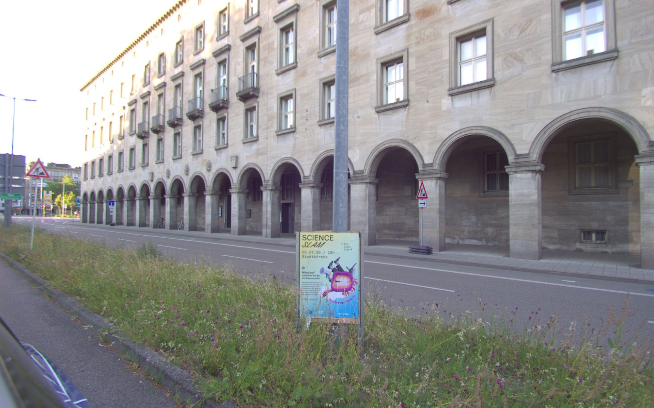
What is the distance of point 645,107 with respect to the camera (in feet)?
33.4

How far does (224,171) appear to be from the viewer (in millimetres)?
25299

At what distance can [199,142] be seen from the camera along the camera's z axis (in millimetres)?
29022

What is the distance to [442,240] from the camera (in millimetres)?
14472

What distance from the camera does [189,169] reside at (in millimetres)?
29013

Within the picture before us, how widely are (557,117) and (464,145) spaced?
549 cm

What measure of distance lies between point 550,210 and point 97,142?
52489mm

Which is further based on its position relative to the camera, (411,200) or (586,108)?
(411,200)

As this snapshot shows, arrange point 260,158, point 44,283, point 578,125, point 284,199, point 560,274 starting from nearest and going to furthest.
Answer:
point 44,283
point 560,274
point 578,125
point 260,158
point 284,199

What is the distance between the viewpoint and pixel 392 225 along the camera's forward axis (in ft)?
65.0

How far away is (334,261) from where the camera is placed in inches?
478

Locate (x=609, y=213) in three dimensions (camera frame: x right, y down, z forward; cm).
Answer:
(1129, 41, 1333)

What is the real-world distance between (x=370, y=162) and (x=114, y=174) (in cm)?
3737

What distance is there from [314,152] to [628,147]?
44.9ft

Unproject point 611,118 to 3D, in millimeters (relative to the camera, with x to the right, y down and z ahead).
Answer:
(9236, -2614, 10837)

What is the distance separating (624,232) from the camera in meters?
13.0

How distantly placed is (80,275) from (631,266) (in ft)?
48.8

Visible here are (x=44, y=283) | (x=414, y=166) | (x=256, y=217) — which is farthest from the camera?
(x=256, y=217)

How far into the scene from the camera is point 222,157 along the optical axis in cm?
2563

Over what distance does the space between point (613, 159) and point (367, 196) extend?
32.6 feet

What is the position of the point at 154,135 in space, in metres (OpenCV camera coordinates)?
(-16.85, -6.54, 34.13)

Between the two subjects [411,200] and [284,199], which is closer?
[411,200]

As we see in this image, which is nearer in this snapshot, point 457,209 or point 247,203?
point 457,209
